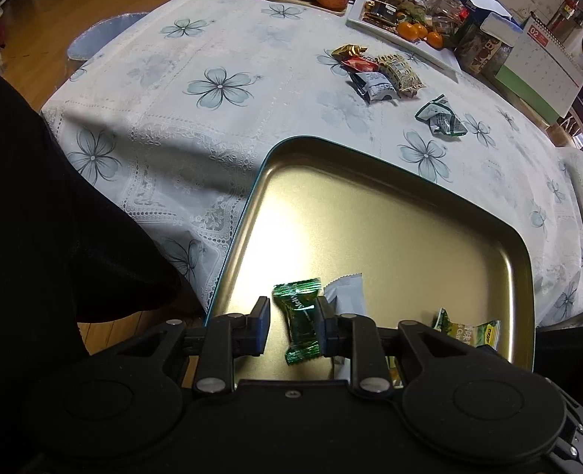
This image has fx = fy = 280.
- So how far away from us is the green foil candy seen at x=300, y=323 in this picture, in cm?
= 17.9
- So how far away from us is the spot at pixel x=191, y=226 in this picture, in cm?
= 26.7
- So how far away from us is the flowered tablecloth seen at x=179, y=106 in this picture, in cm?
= 25.2
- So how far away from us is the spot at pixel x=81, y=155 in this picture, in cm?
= 24.6
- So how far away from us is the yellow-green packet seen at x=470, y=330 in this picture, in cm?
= 18.9
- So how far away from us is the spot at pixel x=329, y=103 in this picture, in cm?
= 29.5
